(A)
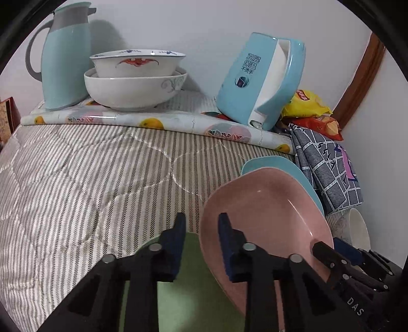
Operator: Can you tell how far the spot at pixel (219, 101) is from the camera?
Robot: It's 30.3 cm away.
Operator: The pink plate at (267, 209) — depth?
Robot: The camera is 15.1 cm from the pink plate at (267, 209).
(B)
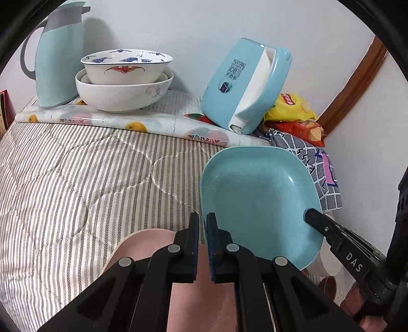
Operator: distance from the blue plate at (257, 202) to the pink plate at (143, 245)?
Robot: I get 13.2 cm.
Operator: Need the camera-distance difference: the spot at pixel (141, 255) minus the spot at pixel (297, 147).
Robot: That's about -15.5 cm.
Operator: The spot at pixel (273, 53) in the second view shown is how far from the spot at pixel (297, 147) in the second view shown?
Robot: That's roughly 20.7 cm.
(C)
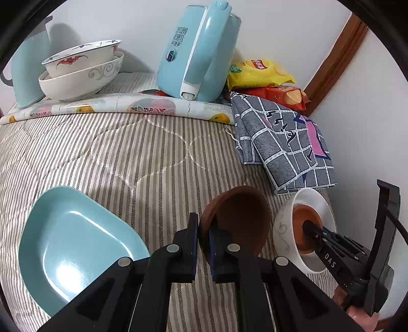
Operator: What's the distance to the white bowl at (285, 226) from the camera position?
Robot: I'd say 15.4 cm.
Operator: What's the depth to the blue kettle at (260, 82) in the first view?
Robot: Somewhere near 21.9 cm.
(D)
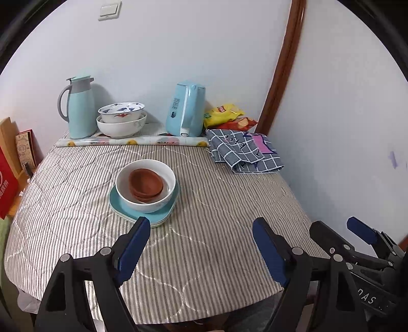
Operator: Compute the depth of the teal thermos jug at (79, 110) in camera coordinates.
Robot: The teal thermos jug at (79, 110) sits about 39.3 cm away.
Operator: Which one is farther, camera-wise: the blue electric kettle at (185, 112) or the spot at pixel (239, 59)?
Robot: It would be the spot at pixel (239, 59).
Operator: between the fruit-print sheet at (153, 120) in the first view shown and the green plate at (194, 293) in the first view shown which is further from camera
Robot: The fruit-print sheet, it's more distant.
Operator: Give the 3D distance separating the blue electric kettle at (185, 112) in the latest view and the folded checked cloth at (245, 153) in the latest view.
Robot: Close to 24.7 cm.
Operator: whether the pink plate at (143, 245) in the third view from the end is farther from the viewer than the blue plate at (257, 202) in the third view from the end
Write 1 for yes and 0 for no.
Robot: 0
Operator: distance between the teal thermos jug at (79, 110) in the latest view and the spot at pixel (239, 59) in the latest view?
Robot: Estimated: 67.9 cm.
